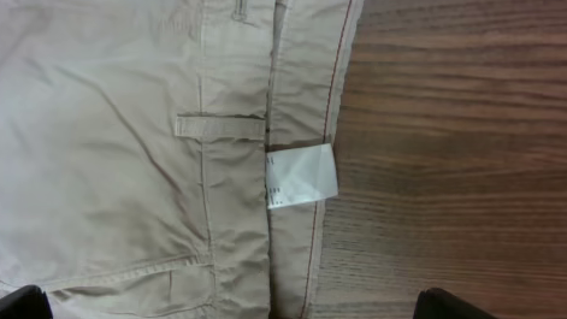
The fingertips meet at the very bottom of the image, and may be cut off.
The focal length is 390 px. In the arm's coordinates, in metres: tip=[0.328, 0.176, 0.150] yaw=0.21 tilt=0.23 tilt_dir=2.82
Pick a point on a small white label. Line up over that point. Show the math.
Small white label: pixel (300, 167)
Spot straight below the gripper: (282, 144)
Error right in the picture ≈ 0.012 m
Error up in the picture ≈ -0.014 m
Picture right, in the arm's axes = (cos(yaw), sin(yaw)) = (cos(0.21), sin(0.21)) = (0.978, 0.208)
Picture up, in the arm's axes = (-sin(yaw), cos(yaw)) = (-0.208, 0.978)
Move = error right * picture right + error up * picture up = 0.012 * (0.978, 0.208) + (-0.014) * (-0.208, 0.978) = (0.015, -0.011) m
New position = tip + move = (0.328, 0.176) + (0.015, -0.011) = (0.343, 0.165) m
Length of the move = sqrt(0.015^2 + (-0.011)^2) = 0.019 m
Lined up already (within 0.02 m)? 0.019 < 0.02, so yes
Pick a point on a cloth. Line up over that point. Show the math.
Cloth: pixel (75, 101)
Spot straight below the gripper: (282, 144)
Error right in the picture ≈ -0.143 m
Error up in the picture ≈ 0.021 m
Picture right, in the arm's axes = (cos(yaw), sin(yaw)) = (cos(0.21), sin(0.21)) = (0.978, 0.208)
Picture up, in the arm's axes = (-sin(yaw), cos(yaw)) = (-0.208, 0.978)
Move = error right * picture right + error up * picture up = -0.143 * (0.978, 0.208) + 0.021 * (-0.208, 0.978) = (-0.144, -0.009) m
New position = tip + move = (0.328, 0.176) + (-0.144, -0.009) = (0.184, 0.167) m
Length of the move = sqrt((-0.144)^2 + (-0.009)^2) = 0.144 m
Lined up already (within 0.02 m)? 0.144 >= 0.02, so no
